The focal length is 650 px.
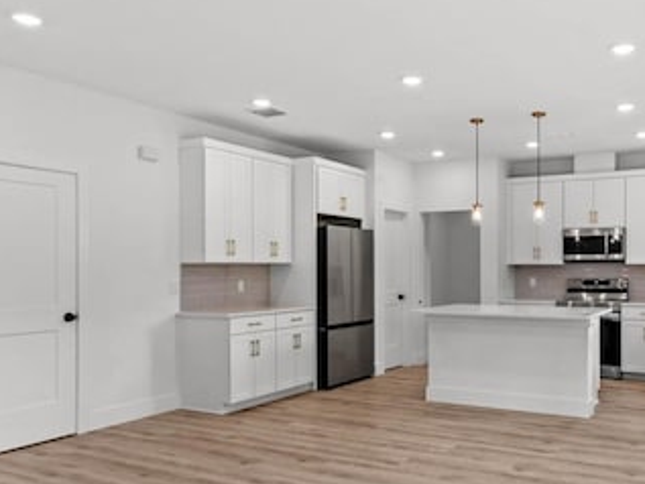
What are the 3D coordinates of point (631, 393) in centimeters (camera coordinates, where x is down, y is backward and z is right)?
(153, -606, 311)

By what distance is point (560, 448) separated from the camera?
4.30 metres

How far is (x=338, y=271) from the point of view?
7152 mm

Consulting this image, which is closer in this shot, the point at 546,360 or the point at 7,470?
the point at 7,470

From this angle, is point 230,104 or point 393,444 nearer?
point 393,444

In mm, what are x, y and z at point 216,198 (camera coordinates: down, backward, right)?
(-398, -6278, -932)

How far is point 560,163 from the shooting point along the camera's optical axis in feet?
26.2

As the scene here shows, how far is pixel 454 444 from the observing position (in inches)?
180

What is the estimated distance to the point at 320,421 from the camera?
549 cm

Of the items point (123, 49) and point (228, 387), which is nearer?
point (123, 49)

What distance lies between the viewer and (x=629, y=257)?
280 inches

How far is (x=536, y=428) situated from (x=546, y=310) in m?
1.32

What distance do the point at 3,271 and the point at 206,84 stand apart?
78.1 inches

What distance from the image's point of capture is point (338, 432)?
5.11 metres

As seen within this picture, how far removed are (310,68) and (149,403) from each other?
3.28m

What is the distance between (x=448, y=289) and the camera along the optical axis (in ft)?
29.9

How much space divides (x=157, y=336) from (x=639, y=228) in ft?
17.3

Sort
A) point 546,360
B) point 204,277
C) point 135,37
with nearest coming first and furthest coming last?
point 135,37, point 546,360, point 204,277

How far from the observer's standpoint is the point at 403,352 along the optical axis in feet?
27.6

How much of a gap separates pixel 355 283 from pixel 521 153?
8.63 ft

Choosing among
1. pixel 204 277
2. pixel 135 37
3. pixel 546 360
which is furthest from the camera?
pixel 204 277

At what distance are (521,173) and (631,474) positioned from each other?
16.9 ft

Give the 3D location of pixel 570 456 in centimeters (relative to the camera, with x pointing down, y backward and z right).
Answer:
(145, -411, 167)
